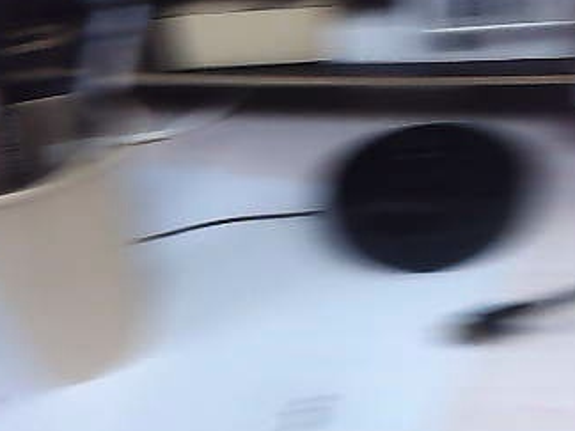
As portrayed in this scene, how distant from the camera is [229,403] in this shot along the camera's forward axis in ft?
0.979

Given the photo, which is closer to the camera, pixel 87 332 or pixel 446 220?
pixel 87 332

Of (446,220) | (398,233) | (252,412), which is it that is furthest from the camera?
(446,220)

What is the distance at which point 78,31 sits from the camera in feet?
1.498

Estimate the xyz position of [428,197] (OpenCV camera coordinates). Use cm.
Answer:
(6.8, -0.9, 38.4)

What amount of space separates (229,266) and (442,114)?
0.163 meters

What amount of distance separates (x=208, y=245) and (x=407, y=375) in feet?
0.424

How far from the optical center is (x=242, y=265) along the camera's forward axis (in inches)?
14.43

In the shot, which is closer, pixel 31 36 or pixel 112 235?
pixel 112 235

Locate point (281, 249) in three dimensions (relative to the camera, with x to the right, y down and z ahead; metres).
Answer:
(-0.003, 0.016, 0.372)

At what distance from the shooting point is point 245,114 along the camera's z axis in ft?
1.621

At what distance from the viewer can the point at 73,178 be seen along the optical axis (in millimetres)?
269

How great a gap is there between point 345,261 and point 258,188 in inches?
3.28

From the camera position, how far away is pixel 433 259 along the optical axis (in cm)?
33.5

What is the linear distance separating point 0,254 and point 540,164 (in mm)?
251

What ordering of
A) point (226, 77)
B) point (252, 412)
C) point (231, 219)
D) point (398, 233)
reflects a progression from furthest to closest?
point (226, 77) > point (231, 219) > point (398, 233) > point (252, 412)

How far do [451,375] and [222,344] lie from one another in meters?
0.093

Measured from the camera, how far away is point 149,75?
0.461 m

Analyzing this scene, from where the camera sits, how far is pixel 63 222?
0.909ft

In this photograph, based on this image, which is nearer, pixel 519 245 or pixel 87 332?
pixel 87 332

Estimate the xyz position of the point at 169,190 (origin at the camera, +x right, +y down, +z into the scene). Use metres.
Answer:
(-0.063, -0.013, 0.434)

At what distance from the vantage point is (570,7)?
0.361 m

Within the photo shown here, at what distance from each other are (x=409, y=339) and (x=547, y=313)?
5.4 centimetres
